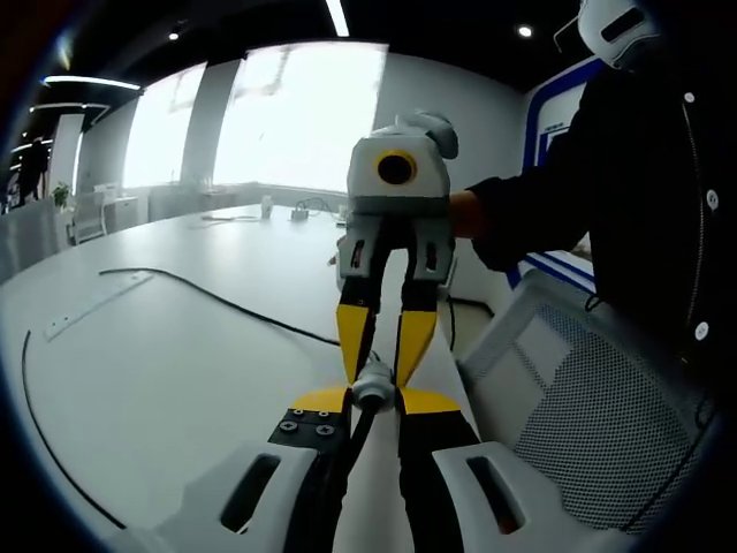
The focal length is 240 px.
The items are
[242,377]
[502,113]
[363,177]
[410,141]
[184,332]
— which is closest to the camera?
[410,141]

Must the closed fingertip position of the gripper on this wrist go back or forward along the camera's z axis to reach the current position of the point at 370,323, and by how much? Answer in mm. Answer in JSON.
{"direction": "forward", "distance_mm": 35}

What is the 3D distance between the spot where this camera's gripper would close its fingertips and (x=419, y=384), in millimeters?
164

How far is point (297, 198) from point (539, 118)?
2.669m

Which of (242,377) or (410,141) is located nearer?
(410,141)

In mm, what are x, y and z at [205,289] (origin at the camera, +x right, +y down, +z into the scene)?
(-294, 19, 357)

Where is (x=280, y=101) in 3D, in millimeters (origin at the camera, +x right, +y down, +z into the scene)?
(-1002, -1929, 2003)

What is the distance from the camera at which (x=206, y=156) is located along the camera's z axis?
7.033 ft

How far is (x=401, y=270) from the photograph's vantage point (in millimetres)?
681

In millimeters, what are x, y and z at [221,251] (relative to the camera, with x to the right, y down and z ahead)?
(-409, -73, 569)

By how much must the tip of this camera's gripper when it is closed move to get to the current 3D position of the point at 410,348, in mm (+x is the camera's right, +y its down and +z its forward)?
(18, -19, 19)

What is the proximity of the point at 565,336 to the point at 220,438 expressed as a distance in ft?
1.103

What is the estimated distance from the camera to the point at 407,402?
9.7 cm

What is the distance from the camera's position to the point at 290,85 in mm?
1937

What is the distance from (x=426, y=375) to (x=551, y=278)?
0.627 ft

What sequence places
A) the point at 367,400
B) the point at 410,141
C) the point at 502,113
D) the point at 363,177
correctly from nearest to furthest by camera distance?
the point at 367,400
the point at 410,141
the point at 363,177
the point at 502,113

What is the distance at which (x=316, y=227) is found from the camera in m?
1.125

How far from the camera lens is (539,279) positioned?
0.246m

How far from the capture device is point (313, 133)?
2.139 meters

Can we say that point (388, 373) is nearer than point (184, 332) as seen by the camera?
Yes

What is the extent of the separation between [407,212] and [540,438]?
9.31 inches

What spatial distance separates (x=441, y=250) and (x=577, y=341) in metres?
0.173

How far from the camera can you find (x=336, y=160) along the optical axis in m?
2.235

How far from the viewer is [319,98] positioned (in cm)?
199.9

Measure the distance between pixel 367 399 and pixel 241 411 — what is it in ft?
0.480

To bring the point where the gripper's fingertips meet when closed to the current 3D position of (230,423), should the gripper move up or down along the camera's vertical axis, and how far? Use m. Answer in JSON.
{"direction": "down", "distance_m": 0.068}
